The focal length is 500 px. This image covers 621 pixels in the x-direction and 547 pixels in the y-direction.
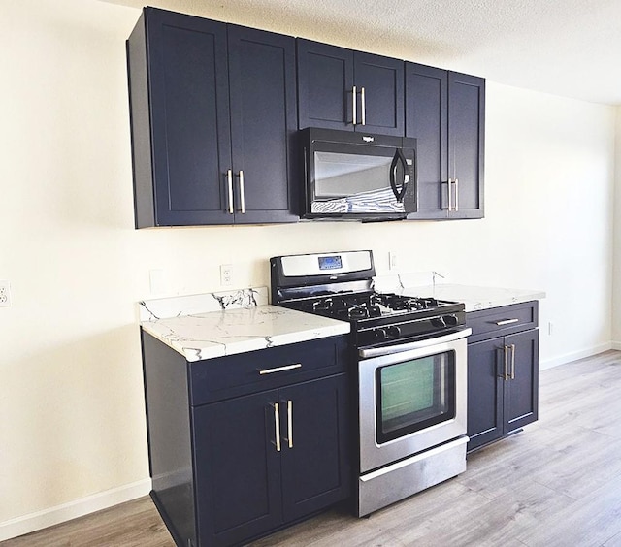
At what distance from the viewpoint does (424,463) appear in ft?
8.27

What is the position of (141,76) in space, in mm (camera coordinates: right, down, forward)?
(-744, -867, 2215)

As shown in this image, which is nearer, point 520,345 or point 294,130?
point 294,130

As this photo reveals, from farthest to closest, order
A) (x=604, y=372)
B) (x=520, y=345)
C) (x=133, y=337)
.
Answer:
(x=604, y=372) → (x=520, y=345) → (x=133, y=337)

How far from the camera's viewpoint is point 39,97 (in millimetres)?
2248

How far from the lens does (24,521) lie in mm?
2289

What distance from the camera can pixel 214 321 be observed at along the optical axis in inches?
95.1

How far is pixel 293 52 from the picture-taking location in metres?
2.47

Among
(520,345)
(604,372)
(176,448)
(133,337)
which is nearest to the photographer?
(176,448)

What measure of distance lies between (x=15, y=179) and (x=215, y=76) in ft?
3.26

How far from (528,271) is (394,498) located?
2.67m

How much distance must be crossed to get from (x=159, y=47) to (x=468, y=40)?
6.06ft

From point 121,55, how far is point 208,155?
0.69 meters

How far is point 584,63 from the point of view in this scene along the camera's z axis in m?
3.52

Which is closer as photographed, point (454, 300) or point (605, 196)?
point (454, 300)

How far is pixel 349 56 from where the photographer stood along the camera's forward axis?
8.68 ft

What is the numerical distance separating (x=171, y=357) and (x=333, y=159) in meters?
1.24

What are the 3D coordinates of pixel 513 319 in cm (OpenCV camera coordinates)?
(122, 28, 304)

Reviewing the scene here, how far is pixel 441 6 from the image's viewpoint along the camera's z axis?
2.50m

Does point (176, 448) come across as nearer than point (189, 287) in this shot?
Yes

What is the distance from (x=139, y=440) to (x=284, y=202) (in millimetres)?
1421

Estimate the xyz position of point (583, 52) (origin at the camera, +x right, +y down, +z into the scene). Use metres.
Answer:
(1.78, -1.44, 3.29)

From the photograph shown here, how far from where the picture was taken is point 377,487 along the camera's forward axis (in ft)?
7.75
